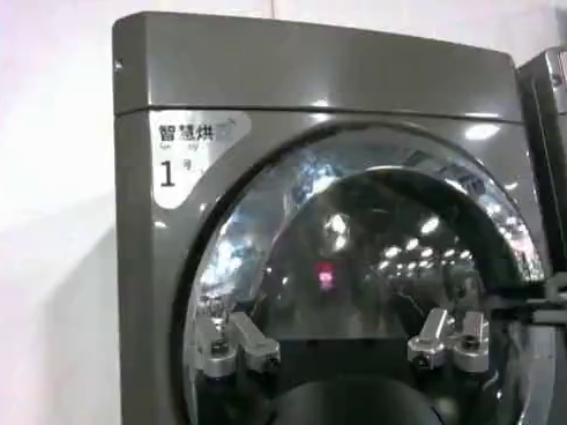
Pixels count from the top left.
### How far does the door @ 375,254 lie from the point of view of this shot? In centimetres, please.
54.1cm.

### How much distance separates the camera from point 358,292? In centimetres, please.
Its depth is about 52.5cm.

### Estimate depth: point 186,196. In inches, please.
Its depth is about 18.8in.

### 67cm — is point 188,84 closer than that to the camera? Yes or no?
Yes

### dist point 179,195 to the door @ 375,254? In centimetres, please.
That's roughly 27.9cm.

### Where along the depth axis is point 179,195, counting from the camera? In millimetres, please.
Its depth is about 477mm.

